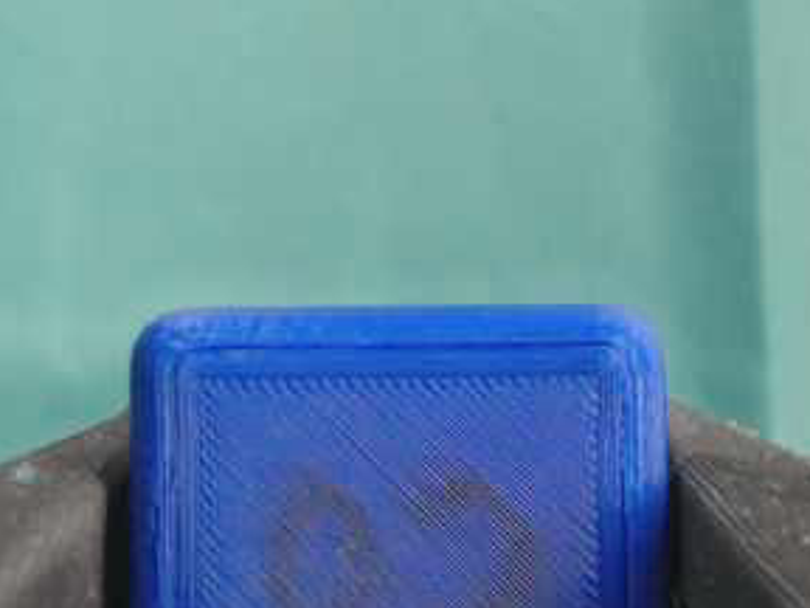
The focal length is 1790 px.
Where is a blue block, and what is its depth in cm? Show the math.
Position in the image: (403, 508)
Edge pixels: (134, 567), (660, 563)
Apparent size = √((660 - 134)² + (567 - 563)²) = 526 px
Real size ≈ 4.1 cm
Distance = focal length · real size / apparent size = 1790 · 4.1 / 526 = 14.0 cm
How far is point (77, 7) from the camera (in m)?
0.451
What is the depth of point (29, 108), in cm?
44.5
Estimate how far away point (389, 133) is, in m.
0.444
